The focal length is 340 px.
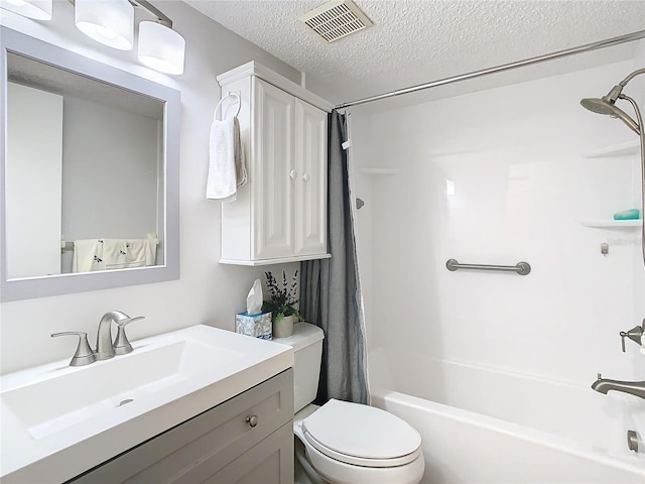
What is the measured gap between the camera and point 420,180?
2482 mm

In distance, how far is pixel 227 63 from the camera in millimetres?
1572

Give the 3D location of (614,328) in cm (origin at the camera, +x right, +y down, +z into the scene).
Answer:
(161, 48, 186)

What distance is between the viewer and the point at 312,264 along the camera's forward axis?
192 centimetres

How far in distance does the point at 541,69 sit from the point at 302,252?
1.72 m

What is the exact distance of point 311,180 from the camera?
172cm

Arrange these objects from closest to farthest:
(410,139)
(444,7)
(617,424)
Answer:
(444,7), (617,424), (410,139)

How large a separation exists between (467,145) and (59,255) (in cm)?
230

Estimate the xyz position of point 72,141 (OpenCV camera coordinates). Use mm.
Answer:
(-796, -319, 1072)

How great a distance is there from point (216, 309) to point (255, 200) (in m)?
0.52

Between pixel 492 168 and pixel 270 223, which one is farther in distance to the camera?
pixel 492 168

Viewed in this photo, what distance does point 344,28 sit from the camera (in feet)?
4.96

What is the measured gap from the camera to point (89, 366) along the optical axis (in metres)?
1.00

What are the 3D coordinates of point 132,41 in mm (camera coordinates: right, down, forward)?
(-615, -648, 1093)

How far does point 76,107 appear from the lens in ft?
3.56

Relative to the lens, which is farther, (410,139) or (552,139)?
(410,139)

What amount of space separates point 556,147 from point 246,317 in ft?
6.62

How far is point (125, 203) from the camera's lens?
3.99ft

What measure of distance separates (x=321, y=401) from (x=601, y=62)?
2.40 metres

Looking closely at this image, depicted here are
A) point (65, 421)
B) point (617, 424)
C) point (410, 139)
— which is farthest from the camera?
point (410, 139)

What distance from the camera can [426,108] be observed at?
96.0 inches

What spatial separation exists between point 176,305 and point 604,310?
2.23 meters

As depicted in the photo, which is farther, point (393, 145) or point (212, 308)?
point (393, 145)
